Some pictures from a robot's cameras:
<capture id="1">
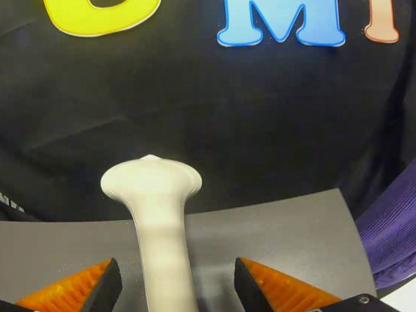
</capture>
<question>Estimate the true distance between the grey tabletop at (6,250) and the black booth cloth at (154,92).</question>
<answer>~51.9 centimeters.</answer>
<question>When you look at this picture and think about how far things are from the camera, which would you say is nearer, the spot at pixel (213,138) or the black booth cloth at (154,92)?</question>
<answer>The black booth cloth at (154,92).</answer>
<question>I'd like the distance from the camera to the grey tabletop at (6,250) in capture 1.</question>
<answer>~19.3 centimeters.</answer>
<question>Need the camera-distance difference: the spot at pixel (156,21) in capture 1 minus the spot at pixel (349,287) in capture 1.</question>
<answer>~28.0 centimeters.</answer>
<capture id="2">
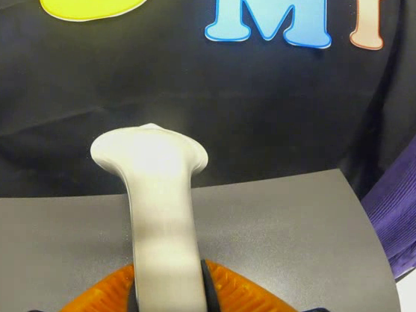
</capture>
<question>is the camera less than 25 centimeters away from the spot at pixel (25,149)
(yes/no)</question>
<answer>No.</answer>
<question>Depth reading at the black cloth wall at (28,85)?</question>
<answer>~43.8 centimeters.</answer>
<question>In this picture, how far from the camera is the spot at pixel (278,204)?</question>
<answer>~20.1 centimeters.</answer>
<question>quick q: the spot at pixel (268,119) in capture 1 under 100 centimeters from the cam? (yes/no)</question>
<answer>Yes.</answer>
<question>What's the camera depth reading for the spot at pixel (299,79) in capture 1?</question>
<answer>~66.3 centimeters.</answer>
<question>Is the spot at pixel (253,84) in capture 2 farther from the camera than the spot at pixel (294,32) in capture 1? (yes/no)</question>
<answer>Yes.</answer>
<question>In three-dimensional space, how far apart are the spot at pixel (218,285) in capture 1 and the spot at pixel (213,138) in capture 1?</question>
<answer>~60.0 centimeters.</answer>
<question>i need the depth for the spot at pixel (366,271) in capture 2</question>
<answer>~15.4 centimeters.</answer>
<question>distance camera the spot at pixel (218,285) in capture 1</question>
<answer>~19.0 centimeters.</answer>
